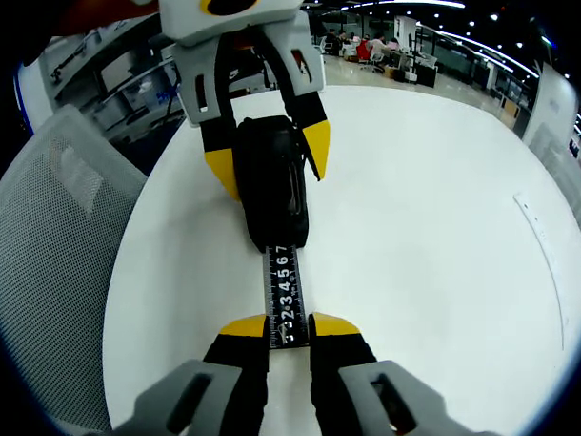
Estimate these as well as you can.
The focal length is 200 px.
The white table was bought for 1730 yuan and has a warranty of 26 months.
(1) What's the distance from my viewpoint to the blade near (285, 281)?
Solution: 13.5cm.
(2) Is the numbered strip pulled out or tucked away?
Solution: The numbered strip is pulled out.
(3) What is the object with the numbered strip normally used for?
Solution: It is normally used for measuring lengths.
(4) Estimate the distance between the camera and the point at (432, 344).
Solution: 9.8cm.
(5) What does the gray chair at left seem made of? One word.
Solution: Mesh
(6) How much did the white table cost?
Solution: 1730 yuan
